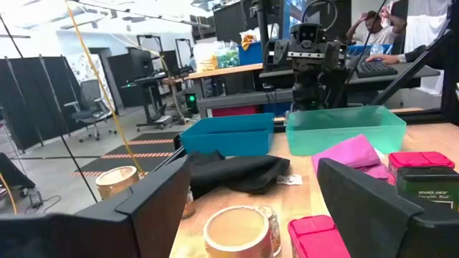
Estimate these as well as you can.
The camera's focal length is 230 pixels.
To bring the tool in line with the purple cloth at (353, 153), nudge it right.
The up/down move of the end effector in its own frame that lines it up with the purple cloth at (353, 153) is 13.5 cm down.
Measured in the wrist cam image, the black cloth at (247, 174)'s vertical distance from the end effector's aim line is 18.2 cm down.
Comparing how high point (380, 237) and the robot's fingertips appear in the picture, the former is lower.
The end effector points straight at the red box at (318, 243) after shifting 6.8 cm right and 11.2 cm down.
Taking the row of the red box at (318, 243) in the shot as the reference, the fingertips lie above it.
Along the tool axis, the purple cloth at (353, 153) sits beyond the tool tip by 30.6 cm.
